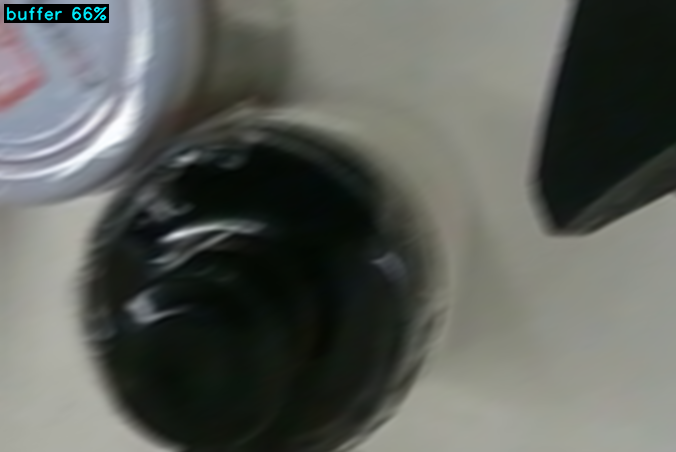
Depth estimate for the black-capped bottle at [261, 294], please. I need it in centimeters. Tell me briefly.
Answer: About 16.1 cm from the camera.
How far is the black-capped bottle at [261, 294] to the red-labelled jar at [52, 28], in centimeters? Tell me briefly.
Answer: Approximately 7.1 cm.
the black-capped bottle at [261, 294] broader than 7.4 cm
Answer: No.
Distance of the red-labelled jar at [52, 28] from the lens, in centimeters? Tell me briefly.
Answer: The camera is 20.1 cm from the red-labelled jar at [52, 28].
